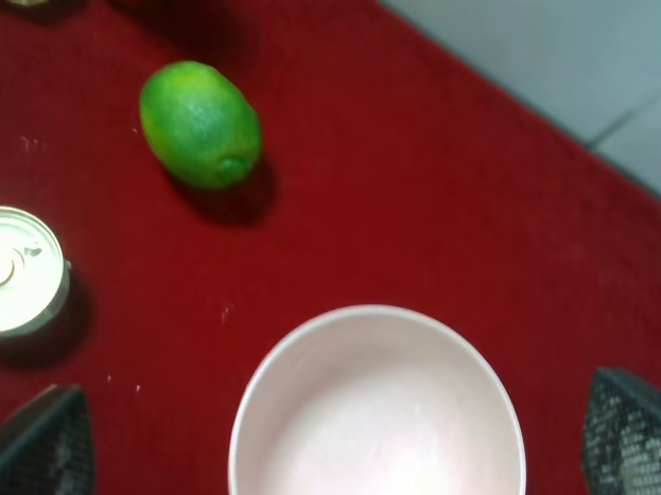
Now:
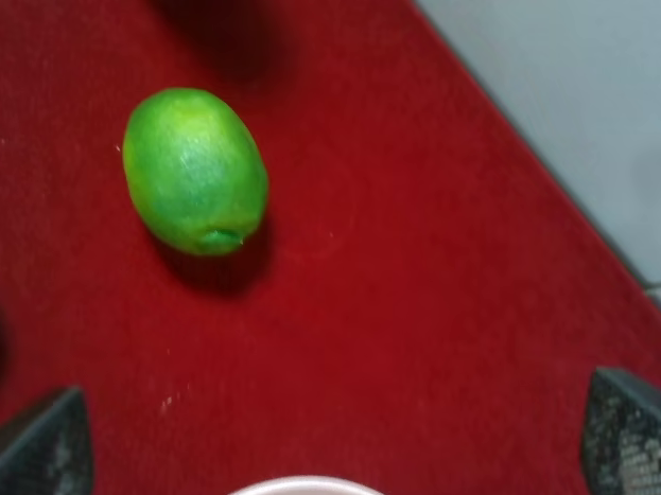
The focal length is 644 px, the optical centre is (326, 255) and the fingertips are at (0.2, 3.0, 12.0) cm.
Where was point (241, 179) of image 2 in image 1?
[237, 114]
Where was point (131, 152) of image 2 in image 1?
[147, 115]
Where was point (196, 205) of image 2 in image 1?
[209, 139]
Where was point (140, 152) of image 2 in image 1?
[155, 112]
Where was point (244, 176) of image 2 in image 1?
[239, 111]
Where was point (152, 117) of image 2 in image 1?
[158, 86]
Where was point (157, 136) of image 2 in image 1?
[166, 96]
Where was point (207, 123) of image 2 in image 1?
[200, 78]
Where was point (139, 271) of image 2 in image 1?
[174, 217]
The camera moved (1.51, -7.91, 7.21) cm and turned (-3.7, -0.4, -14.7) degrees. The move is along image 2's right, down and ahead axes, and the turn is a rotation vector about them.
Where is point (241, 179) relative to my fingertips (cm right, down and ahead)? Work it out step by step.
Same point in image 1: (237, 114)
Lens distortion: small
Without the rotation = (237, 114) rotated by (3.7, 0.4, 14.7) degrees = (285, 52)
Shift in y = 52 - 179 = -127 px
Pixels from centre = 52 - 255 = -203 px
Depth = (focal length × move down - pixels from centre × move ahead) / shift = (644 × (-7.91) - (-203) × 7.21) / (-127) = (-5094.04 - (-1463.63)) / (-127) = -3630.41 / (-127) = 28.6 cm
Right of the camera = (x - centre x) × depth / focal length = (241 - 326) × 28.6 / 644 = -3.8 cm
Down from the camera = (y - centre y) × depth / focal length = (179 - 255) × 28.6 / 644 = -3.4 cm
Offset = (right, down, depth) - fingertips = (-3.8, -3.4, 28.6) - (0.2, 3.0, 12.0) = (-4.0, -6.4, 16.6) cm
Would the fingertips close on that exact spot? no
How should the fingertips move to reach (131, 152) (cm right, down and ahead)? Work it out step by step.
Same point in image 1: (147, 115)
Lens distortion: small
Without the rotation = (147, 115) rotated by (3.7, 0.4, 14.7) degrees = (196, 30)
Shift in y = 30 - 152 = -122 px
Pixels from centre = 30 - 255 = -225 px
Depth = (focal length × move down - pixels from centre × move ahead) / shift = (644 × (-7.91) - (-225) × 7.21) / (-122) = (-5094.04 - (-1622.25)) / (-122) = -3471.79 / (-122) = 28.5 cm
Right of the camera = (x - centre x) × depth / focal length = (131 - 326) × 28.5 / 644 = -8.6 cm
Down from the camera = (y - centre y) × depth / focal length = (152 - 255) × 28.5 / 644 = -4.6 cm
Offset = (right, down, depth) - fingertips = (-8.6, -4.6, 28.5) - (0.2, 3.0, 12.0) = (-8.8, -7.6, 16.5) cm
Would the fingertips close on that exact spot? no
